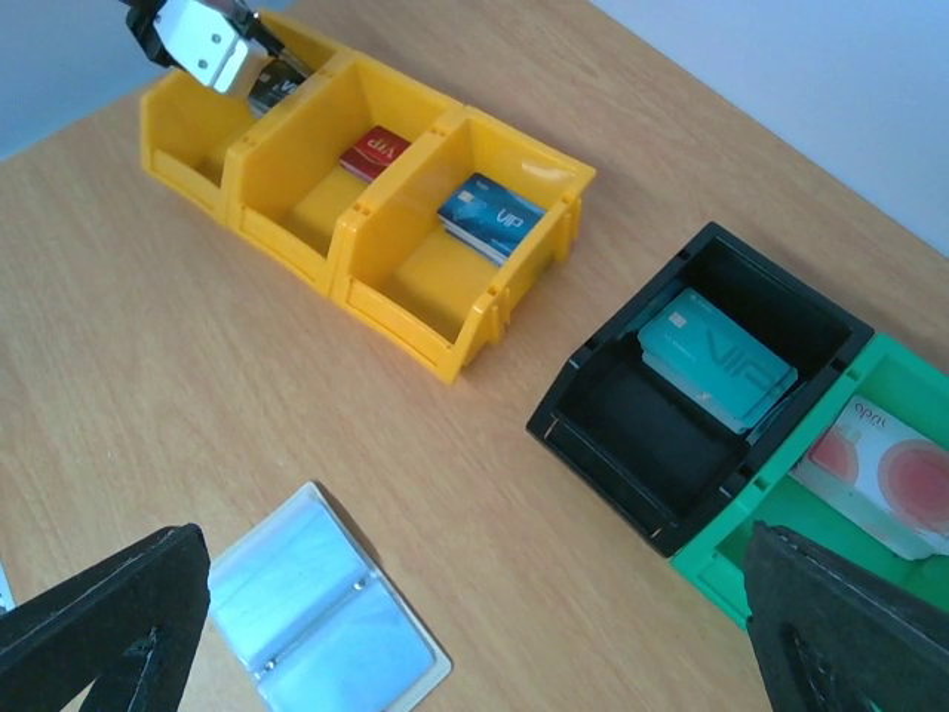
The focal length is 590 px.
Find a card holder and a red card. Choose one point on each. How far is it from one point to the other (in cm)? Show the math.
Card holder: at (312, 616), depth ≈ 37.5 cm
Red card: at (380, 147), depth ≈ 52.6 cm
Difference in the image plane ≈ 35.6 cm
Depth difference = 52.6 − 37.5 = 15.1 cm
Distance = √(difference in the image plane² + depth difference²) = √(35.6² + 15.1²) = 38.7 cm
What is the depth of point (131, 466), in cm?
43.5
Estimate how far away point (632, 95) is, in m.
0.543
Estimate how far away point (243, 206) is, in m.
0.467
